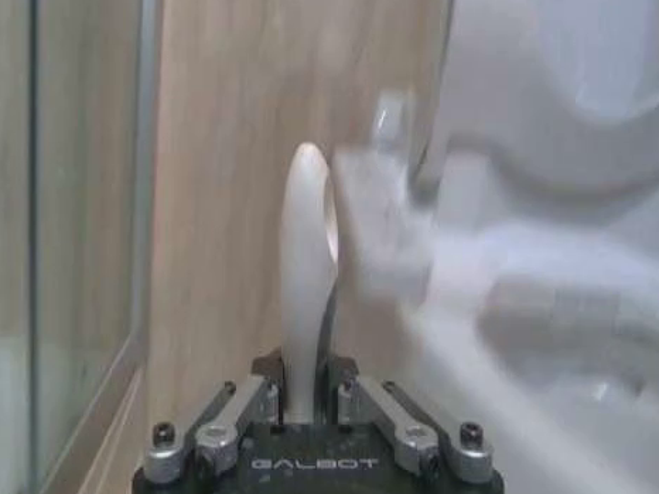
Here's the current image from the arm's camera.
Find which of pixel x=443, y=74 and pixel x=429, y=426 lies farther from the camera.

Pixel x=443, y=74

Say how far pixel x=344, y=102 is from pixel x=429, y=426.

Approx. 79.3 cm

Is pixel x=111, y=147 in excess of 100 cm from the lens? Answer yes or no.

No

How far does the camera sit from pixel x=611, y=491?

Approx. 29.5 cm

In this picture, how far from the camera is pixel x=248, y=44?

Approx. 85.5 cm

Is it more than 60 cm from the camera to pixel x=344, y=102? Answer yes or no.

Yes

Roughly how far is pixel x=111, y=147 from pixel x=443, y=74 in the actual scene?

Approx. 59.8 cm

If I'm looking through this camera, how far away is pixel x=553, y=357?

Approx. 54.8 cm

